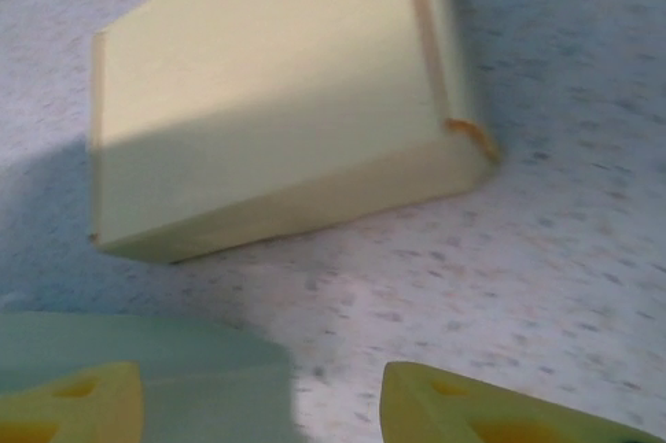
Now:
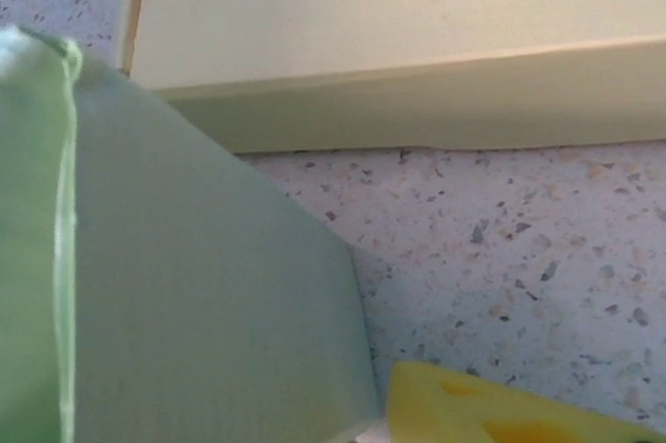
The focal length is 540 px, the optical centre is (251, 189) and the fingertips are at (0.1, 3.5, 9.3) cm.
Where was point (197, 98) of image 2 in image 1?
[137, 240]
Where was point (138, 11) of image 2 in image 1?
[100, 187]
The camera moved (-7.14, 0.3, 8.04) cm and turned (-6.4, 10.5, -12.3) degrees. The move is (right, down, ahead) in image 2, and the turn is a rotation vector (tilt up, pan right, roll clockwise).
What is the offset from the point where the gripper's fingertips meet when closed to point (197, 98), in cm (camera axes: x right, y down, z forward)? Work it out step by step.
In image 1: (137, 240)
Lens distortion: small
With the camera's turn undone = (137, 240) rotated by (6.4, -10.5, 12.3) degrees = (27, 143)
Parallax in x = 27 − 197 = -170 px
Pixels from centre = 27 − 251 = -224 px
Depth = (focal length × move right − pixels from centre × move ahead) ÷ parallax = (540 × (-7.14) − (-224) × 8.04) ÷ (-170) = (-3855.6 − (-1800.96)) ÷ (-170) = -2054.64 ÷ (-170) = 12.1 cm
Right of the camera = (x − centre x) × depth ÷ focal length = (197 − 251) × 12.1 ÷ 540 = -1.2 cm
Down from the camera = (y − centre y) × depth ÷ focal length = (98 − 189) × 12.1 ÷ 540 = -2.0 cm
Offset = (right, down, depth) − fingertips = (-1.2, -2.0, 12.1) − (0.1, 3.5, 9.3) = (-1.3, -5.5, 2.8) cm
Between the fingers? no
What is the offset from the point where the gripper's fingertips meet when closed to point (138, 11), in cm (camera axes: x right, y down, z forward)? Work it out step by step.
In image 1: (100, 187)
Lens distortion: small
With the camera's turn undone = (100, 187) rotated by (6.4, -10.5, 12.3) degrees = (-4, 78)
Parallax in x = -4 − 138 = -142 px
Pixels from centre = -4 − 251 = -255 px
Depth = (focal length × move right − pixels from centre × move ahead) ÷ parallax = (540 × (-7.14) − (-255) × 8.04) ÷ (-142) = (-3855.6 − (-2050.2)) ÷ (-142) = -1805.4 ÷ (-142) = 12.7 cm
Right of the camera = (x − centre x) × depth ÷ focal length = (138 − 251) × 12.7 ÷ 540 = -2.7 cm
Down from the camera = (y − centre y) × depth ÷ focal length = (11 − 189) × 12.7 ÷ 540 = -4.2 cm
Offset = (right, down, depth) − fingertips = (-2.7, -4.2, 12.7) − (0.1, 3.5, 9.3) = (-2.8, -7.7, 3.4) cm
Between the fingers? no
